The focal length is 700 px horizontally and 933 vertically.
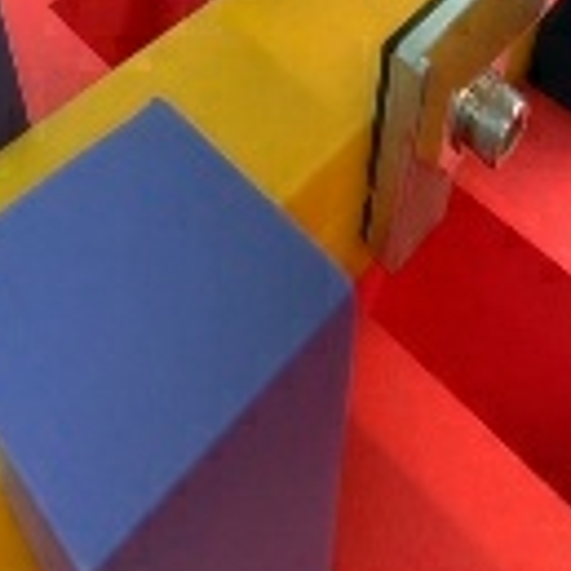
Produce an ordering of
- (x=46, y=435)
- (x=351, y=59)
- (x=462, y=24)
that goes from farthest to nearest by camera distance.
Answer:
(x=351, y=59) > (x=462, y=24) > (x=46, y=435)

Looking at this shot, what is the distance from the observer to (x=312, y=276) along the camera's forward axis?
61 mm

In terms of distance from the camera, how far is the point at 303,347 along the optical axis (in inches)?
2.28

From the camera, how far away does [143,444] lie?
0.053 m

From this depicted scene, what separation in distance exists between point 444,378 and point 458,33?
0.090 metres

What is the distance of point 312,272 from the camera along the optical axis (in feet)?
0.200

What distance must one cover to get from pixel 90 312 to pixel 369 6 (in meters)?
0.090

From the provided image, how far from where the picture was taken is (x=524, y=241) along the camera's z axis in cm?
14.2

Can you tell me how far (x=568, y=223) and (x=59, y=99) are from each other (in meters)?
0.117

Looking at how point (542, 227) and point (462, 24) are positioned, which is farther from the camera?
point (542, 227)

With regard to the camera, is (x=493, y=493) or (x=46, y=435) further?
(x=493, y=493)

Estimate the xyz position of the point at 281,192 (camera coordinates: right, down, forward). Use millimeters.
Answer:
(-1, -11, 107)

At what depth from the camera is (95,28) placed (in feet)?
0.652

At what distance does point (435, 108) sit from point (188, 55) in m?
0.045

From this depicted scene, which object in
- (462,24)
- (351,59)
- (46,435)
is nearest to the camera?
(46,435)

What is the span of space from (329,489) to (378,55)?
6.8cm

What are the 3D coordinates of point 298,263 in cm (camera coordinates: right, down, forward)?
(0.1, -0.1, 6.1)

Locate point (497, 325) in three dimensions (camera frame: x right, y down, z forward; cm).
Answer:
(4.8, 0.7, 15.7)

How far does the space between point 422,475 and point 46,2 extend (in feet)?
0.450

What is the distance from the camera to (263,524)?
6.9 centimetres

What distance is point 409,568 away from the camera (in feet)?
0.352

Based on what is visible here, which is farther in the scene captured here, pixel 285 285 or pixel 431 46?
pixel 431 46

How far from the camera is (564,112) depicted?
161 millimetres
